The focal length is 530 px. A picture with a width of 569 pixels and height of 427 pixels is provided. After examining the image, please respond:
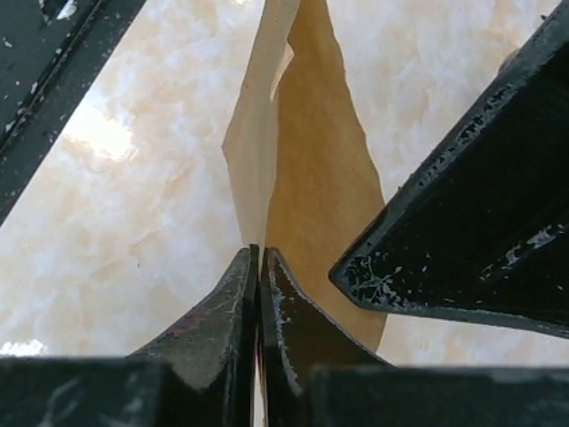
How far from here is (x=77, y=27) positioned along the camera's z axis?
0.268 m

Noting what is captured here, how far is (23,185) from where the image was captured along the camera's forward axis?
26.5 centimetres

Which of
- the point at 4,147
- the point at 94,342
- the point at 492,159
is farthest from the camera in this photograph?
the point at 94,342

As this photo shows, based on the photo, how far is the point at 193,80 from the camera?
29.3 centimetres

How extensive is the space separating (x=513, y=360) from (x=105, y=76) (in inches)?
13.27

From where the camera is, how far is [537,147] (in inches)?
3.51

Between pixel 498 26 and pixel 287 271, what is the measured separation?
0.319 m

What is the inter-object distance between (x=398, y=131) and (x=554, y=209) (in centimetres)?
25.6

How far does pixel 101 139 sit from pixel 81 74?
35mm

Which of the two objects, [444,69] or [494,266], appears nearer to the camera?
[494,266]

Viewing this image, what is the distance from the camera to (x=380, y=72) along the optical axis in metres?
0.336

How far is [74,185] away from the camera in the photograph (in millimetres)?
274

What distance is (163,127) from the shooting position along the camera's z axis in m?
0.289

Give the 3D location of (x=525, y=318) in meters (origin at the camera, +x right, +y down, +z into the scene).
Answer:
(0.049, 0.021, 0.109)

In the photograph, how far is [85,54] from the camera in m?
0.272

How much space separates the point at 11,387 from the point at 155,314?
0.270m

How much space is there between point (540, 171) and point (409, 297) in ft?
0.147

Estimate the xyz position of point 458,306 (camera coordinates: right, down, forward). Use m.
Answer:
(0.038, 0.021, 0.119)

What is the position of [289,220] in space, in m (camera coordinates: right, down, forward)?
(0.002, 0.002, 0.163)

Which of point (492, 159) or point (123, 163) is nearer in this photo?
point (492, 159)

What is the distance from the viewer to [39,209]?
268mm

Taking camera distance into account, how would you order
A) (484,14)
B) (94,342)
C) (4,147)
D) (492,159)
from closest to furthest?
(492,159) < (4,147) < (94,342) < (484,14)

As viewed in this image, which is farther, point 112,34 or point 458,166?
point 112,34
